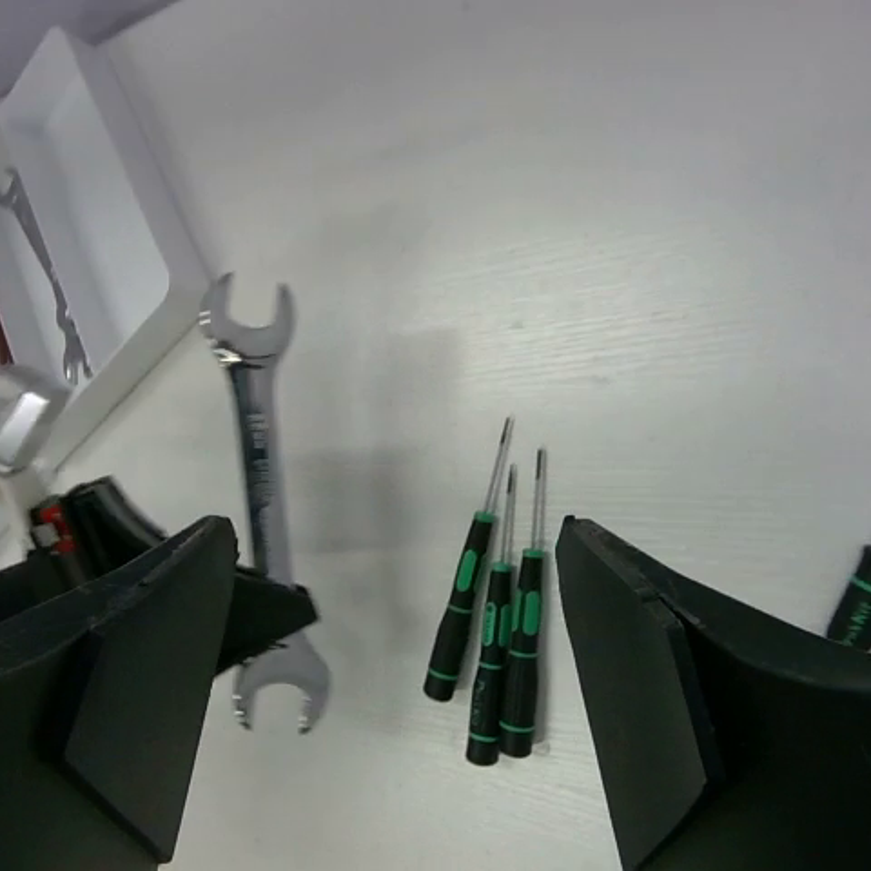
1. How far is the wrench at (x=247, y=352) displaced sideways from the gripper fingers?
Left 65 mm
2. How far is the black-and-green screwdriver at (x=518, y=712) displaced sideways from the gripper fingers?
Right 59 mm
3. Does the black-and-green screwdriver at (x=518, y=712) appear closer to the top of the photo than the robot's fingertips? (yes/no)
No
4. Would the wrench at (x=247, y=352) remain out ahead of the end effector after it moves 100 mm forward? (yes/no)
Yes
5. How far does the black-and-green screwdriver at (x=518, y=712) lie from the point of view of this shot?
335 mm
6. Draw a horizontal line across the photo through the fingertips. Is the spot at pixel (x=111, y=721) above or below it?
Below
